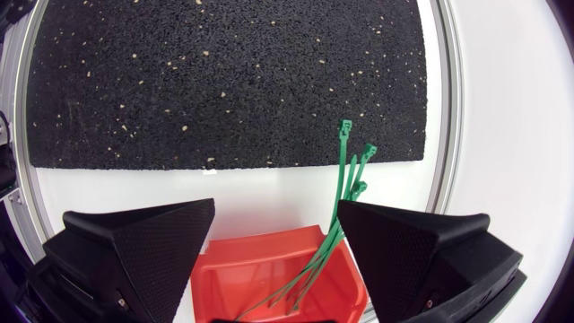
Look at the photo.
Is it the case that the spot at pixel [145, 176] lies farther from the camera than the spot at pixel [280, 311]? Answer: Nope
What margin of depth does the spot at pixel [337, 130] have over the spot at pixel [167, 91]? Give it in inches. Answer: 2.2 inches
Under 3.7 inches from the camera, the spot at pixel [273, 226]? Answer: Nope
